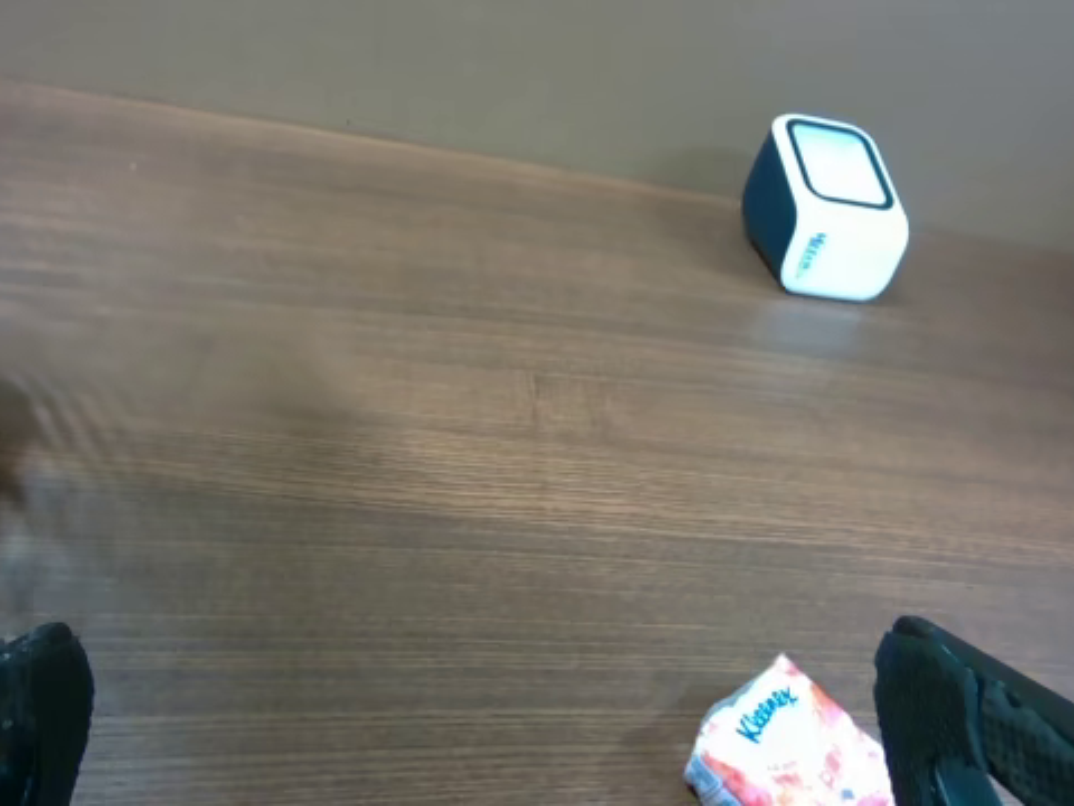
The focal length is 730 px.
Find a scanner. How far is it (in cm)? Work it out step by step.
Pixel: (828, 207)
Edge pixels: (744, 196), (908, 221)
Span in pixels = √((908 - 744)² + (221 - 196)²) = 166 px
Actual span ≈ 11.6 cm
Distance = focal length · actual span / span in pixels = 730 · 11.6 / 166 = 51.0 cm
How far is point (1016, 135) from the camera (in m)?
0.614
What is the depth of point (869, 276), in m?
0.516
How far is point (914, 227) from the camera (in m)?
0.666
